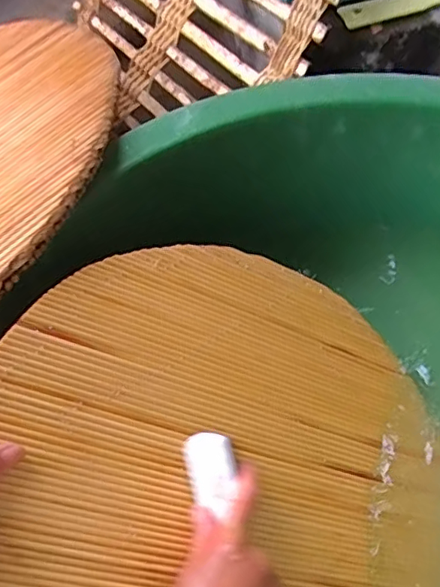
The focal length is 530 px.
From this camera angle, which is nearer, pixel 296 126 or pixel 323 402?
pixel 323 402

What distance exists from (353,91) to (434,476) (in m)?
0.378

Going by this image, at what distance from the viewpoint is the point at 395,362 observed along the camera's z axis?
544mm

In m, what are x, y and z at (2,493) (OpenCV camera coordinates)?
(-0.149, 0.138, 0.352)

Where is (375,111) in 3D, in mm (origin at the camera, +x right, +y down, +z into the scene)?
(153, -173, 556)

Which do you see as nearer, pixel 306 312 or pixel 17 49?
pixel 306 312

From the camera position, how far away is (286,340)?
502 mm

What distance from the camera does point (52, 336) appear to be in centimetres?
41.2

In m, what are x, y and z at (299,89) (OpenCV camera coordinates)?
(0.077, -0.191, 0.551)

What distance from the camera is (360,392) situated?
509 millimetres

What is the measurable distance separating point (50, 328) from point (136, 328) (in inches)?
2.75

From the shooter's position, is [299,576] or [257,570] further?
[299,576]

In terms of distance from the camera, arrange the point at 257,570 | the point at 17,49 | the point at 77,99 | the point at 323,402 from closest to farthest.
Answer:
the point at 257,570 → the point at 323,402 → the point at 77,99 → the point at 17,49

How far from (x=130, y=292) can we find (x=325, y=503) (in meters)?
0.249

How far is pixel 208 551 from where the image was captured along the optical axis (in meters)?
0.349

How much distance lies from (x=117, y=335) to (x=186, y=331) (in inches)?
2.44

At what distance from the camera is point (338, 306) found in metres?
0.545

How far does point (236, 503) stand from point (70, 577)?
0.416 ft

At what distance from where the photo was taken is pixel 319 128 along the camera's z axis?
560 millimetres

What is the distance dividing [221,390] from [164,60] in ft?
1.534

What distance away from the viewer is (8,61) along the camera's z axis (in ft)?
2.242

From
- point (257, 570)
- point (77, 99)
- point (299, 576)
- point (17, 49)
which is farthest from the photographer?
point (17, 49)

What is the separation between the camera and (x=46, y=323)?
413 millimetres
